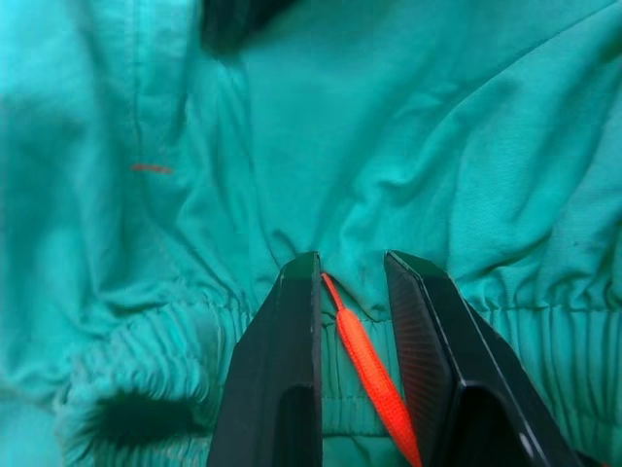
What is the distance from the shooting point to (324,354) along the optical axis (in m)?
0.098

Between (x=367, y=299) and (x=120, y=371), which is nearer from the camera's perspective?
(x=120, y=371)

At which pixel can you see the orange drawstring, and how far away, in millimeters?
(368, 368), 86 millimeters

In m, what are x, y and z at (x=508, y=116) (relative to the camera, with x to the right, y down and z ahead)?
(0.047, -0.028, 0.091)

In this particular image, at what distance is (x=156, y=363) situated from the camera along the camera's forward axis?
77 mm

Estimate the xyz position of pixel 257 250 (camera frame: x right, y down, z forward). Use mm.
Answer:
(-15, 5, 104)

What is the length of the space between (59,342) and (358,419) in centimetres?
7.0

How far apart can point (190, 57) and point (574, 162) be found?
0.321ft

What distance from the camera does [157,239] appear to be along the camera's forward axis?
99mm

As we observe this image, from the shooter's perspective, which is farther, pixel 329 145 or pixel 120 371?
pixel 329 145

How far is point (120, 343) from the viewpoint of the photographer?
0.080m

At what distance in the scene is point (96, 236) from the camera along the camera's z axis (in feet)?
0.284

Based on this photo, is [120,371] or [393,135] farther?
[393,135]

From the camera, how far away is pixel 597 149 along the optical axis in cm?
8.6

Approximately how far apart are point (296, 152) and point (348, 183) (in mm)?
16

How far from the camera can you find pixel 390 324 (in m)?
0.100

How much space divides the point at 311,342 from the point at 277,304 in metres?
0.012

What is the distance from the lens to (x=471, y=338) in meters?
0.066
